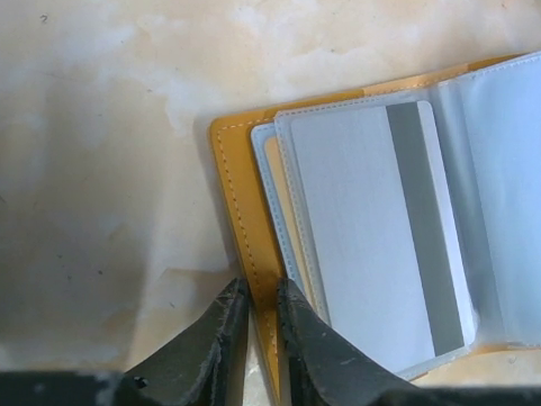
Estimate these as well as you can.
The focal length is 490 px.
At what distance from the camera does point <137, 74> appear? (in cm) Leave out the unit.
13.5

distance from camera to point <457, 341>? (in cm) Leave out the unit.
16.0

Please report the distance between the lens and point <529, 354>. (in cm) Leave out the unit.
17.9

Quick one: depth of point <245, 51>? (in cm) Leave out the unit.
14.6

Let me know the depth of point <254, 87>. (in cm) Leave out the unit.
14.7

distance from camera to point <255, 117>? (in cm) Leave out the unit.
14.6

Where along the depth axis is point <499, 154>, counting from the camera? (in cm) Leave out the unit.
15.1

